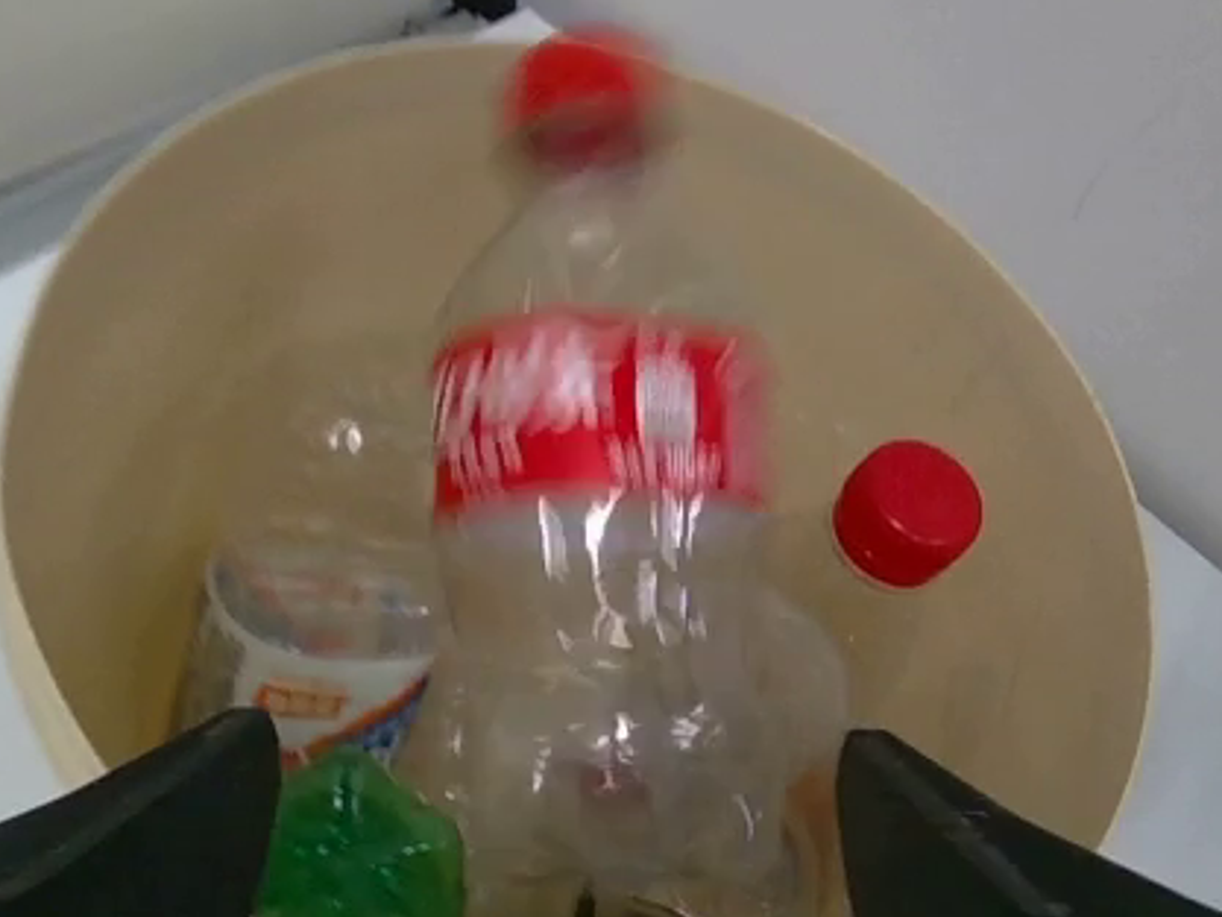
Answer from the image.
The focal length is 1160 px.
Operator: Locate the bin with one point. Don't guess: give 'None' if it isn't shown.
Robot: (48, 461)
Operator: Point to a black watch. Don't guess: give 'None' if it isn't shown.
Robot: None
